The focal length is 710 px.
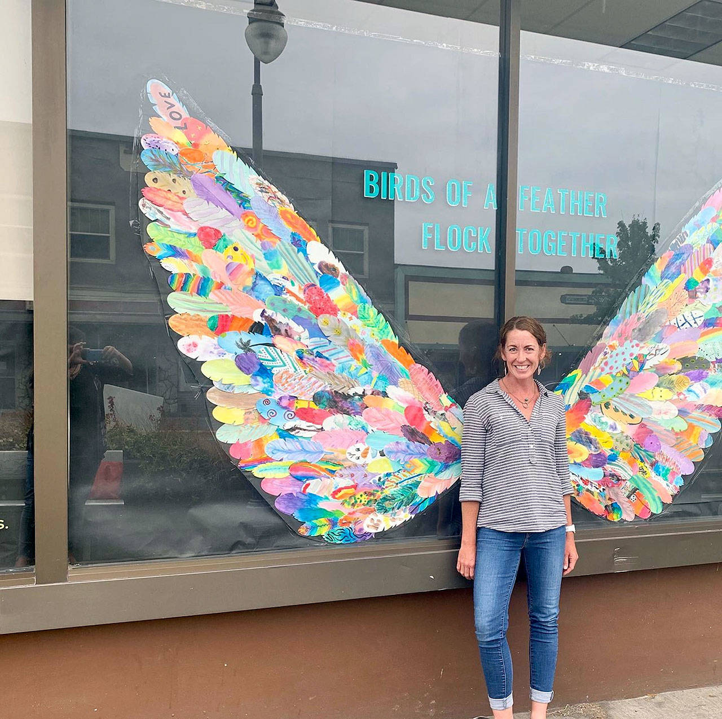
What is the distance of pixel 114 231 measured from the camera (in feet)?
9.27

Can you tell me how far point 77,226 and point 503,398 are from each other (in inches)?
72.3

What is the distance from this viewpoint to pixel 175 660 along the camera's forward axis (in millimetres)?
2865

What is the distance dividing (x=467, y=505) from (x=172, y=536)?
122cm

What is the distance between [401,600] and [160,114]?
2316mm

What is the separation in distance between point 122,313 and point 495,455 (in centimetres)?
161

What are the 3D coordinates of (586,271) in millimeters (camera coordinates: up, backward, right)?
(445, -3605, 1137)

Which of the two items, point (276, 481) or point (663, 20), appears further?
point (663, 20)

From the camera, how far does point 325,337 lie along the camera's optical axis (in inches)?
125

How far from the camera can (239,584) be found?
2.88m

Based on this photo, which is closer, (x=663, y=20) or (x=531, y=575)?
(x=531, y=575)

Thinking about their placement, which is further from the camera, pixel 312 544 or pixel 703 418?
pixel 703 418

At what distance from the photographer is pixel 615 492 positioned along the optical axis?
3621 millimetres

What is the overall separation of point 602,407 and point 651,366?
1.20ft

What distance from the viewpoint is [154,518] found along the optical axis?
291 cm

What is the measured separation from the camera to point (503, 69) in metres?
3.42

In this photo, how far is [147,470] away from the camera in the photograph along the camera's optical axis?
290 cm

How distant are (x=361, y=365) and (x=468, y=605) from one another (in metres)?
1.22

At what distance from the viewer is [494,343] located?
342 cm

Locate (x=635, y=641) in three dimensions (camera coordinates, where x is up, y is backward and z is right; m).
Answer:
(-1.42, -3.59, 1.38)

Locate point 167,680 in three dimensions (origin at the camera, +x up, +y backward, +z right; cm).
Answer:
(-128, -286, -77)
